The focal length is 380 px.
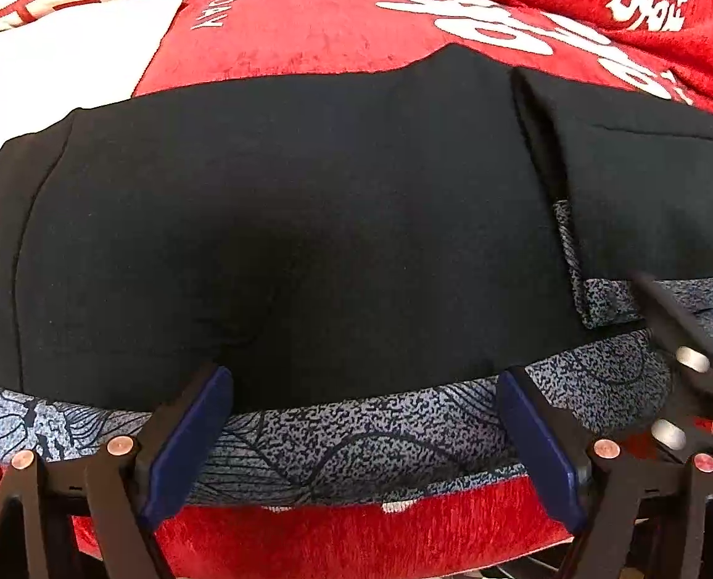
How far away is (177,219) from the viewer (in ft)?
0.42

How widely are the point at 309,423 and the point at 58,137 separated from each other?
0.605 feet

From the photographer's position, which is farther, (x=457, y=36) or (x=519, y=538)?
(x=457, y=36)

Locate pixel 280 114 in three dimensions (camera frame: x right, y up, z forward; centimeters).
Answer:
(-3.4, 7.7, 15.3)

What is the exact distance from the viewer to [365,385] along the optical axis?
114 mm

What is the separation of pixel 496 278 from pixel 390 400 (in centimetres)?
5.8

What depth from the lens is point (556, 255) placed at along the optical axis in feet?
0.45

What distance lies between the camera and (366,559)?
135mm

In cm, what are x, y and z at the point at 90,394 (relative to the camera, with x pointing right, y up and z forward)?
(-9.1, -3.7, 10.4)

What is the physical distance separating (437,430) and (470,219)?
0.08 metres

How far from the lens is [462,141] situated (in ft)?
0.50

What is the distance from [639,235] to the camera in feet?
0.43

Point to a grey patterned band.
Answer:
(71, 418)

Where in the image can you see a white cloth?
[21, 73]

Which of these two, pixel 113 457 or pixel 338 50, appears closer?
pixel 113 457

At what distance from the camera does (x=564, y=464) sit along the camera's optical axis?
0.07 meters

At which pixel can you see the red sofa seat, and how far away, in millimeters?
[336, 30], 242 millimeters

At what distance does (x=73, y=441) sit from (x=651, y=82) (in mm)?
586

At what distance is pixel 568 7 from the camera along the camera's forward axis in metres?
0.33

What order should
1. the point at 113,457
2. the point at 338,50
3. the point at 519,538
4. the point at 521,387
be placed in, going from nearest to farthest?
the point at 113,457 → the point at 521,387 → the point at 519,538 → the point at 338,50
